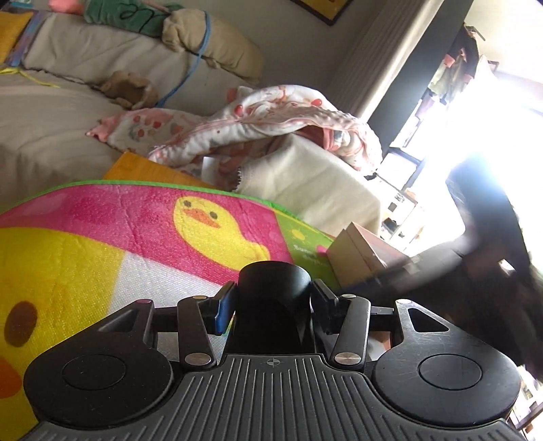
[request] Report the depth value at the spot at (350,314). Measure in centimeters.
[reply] ~8.4 centimeters.
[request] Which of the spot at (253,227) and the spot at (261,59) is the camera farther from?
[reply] The spot at (261,59).
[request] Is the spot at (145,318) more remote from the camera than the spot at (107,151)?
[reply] No.
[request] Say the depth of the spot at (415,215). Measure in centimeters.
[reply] ~210.2 centimeters.
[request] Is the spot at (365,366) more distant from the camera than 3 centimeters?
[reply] Yes.
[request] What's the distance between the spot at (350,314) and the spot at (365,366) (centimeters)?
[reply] ~2.5 centimeters.
